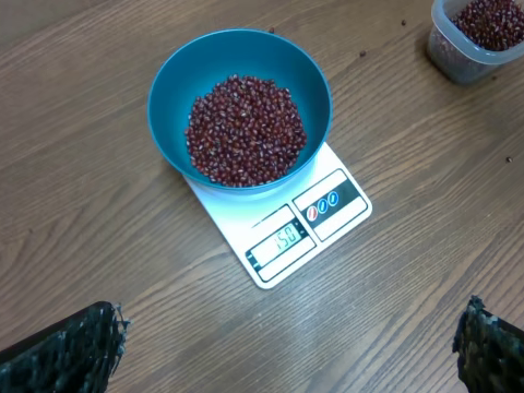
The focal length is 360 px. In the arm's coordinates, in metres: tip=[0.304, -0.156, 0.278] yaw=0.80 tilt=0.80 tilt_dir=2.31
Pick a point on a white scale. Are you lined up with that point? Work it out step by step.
White scale: at (294, 219)
Going straight down, the gripper lands at: (272, 323)
Gap right in the image: about 0.020 m
Gap up in the image: about 0.104 m
Image right, in the arm's axes = (cos(yaw), sin(yaw)) = (cos(0.80), sin(0.80)) = (0.697, 0.717)
Image up, in the arm's axes = (-sin(yaw), cos(yaw)) = (-0.717, 0.697)
Move = gap right * image right + gap up * image up = 0.020 * (0.697, 0.717) + 0.104 * (-0.717, 0.697) = (-0.061, 0.087) m
New position = tip + move = (0.304, -0.156) + (-0.061, 0.087) = (0.243, -0.069) m
Distance to move = sqrt((-0.061)^2 + 0.087^2) = 0.106 m
Lined up (within 0.02 m)? 0.106 >= 0.02, so no
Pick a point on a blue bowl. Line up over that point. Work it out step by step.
Blue bowl: at (174, 90)
Going straight down, the gripper lands at: (272, 323)
Gap right in the image: about -0.105 m
Gap up in the image: about 0.216 m
Image right, in the arm's axes = (cos(yaw), sin(yaw)) = (cos(0.80), sin(0.80)) = (0.697, 0.717)
Image up, in the arm's axes = (-sin(yaw), cos(yaw)) = (-0.717, 0.697)
Move = gap right * image right + gap up * image up = -0.105 * (0.697, 0.717) + 0.216 * (-0.717, 0.697) = (-0.228, 0.075) m
New position = tip + move = (0.304, -0.156) + (-0.228, 0.075) = (0.076, -0.081) m
Distance to move = sqrt((-0.228)^2 + 0.075^2) = 0.240 m
Lined up before moving (within 0.02 m)? 0.240 >= 0.02, so no
